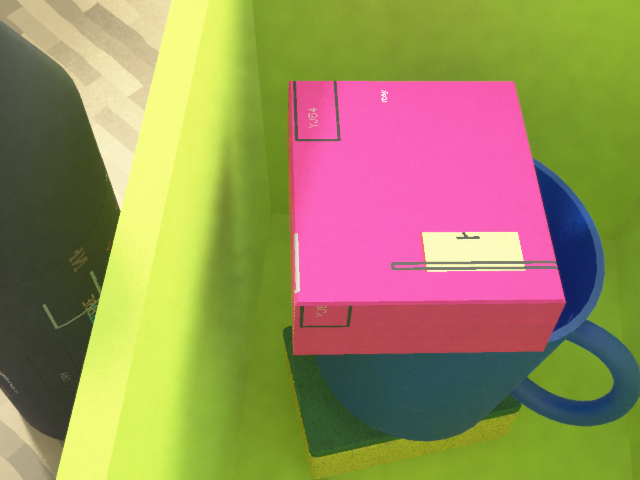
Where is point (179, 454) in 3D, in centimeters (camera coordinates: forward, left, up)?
(28.7, 4.3, -6.5)

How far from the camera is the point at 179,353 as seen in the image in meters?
0.275

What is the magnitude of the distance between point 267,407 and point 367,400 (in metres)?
0.087

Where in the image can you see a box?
(416, 220)

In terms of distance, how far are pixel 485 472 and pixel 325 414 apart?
82 millimetres

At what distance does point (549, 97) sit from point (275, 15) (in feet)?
0.394

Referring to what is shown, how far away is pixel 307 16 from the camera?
368mm

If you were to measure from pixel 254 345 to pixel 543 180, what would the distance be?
0.560 ft

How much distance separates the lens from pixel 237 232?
0.375m

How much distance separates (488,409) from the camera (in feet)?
1.212

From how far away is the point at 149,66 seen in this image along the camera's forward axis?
0.551 m

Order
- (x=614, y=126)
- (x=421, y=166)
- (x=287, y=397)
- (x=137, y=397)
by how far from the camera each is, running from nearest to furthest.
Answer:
(x=137, y=397) < (x=421, y=166) < (x=614, y=126) < (x=287, y=397)

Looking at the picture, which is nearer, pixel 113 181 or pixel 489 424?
pixel 489 424

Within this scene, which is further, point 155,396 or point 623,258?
point 623,258

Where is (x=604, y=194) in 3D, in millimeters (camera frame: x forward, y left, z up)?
(452, -137, 22)

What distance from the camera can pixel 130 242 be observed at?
0.768ft

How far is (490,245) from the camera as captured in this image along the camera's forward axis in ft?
0.919

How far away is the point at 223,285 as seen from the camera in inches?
13.74
